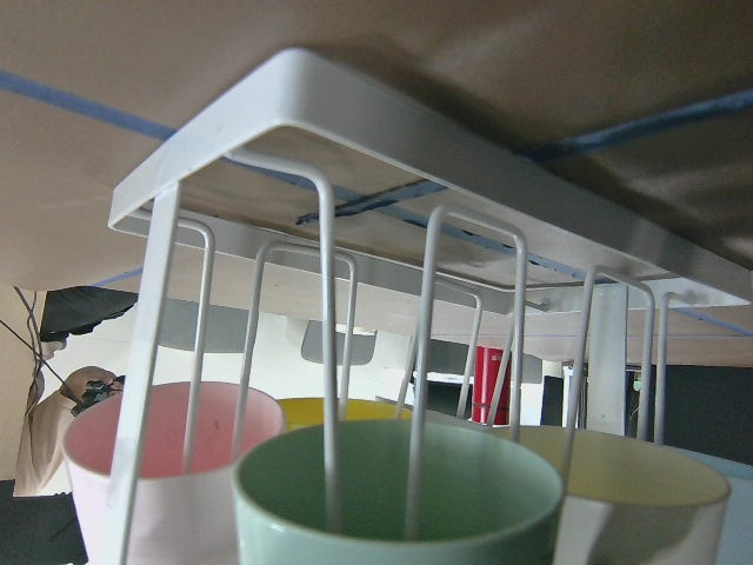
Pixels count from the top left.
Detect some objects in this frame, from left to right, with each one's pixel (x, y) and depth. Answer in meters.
1. pink cup: [180, 518], 0.170 m
2. white metal cup rack: [300, 90], 0.098 m
3. green cup: [486, 498], 0.150 m
4. yellow cup: [610, 520], 0.135 m

